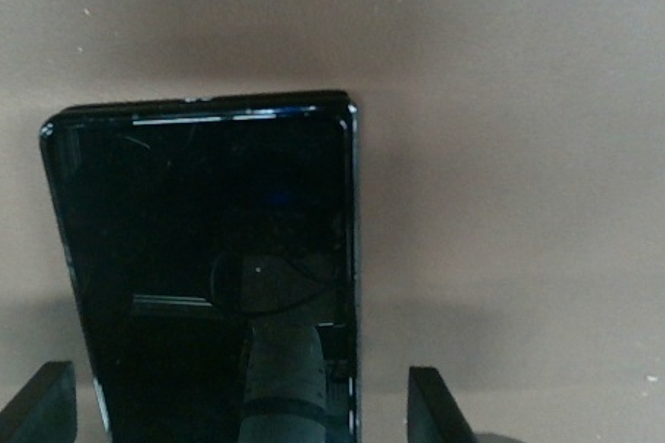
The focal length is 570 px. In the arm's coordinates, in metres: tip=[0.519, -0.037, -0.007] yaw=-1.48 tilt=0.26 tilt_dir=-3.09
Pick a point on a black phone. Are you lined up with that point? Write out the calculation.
Black phone: at (203, 208)
Where the gripper would land: (247, 379)
Error right in the image ≈ -0.008 m
Error up in the image ≈ 0.060 m
Image right, in the arm's axes = (cos(yaw), sin(yaw)) = (cos(-1.48), sin(-1.48)) = (0.091, -0.996)
Image up, in the arm's axes = (-sin(yaw), cos(yaw)) = (0.996, 0.091)
Move = error right × image right + error up × image up = -0.008 × (0.091, -0.996) + 0.060 × (0.996, 0.091) = (0.059, 0.013) m
Goal = tip + move = (0.519, -0.037) + (0.059, 0.013) = (0.578, -0.024) m
Distance to move = √(0.059² + 0.013²) = 0.060 m
Lined up (within 0.02 m)? 0.060 ≥ 0.02, so no
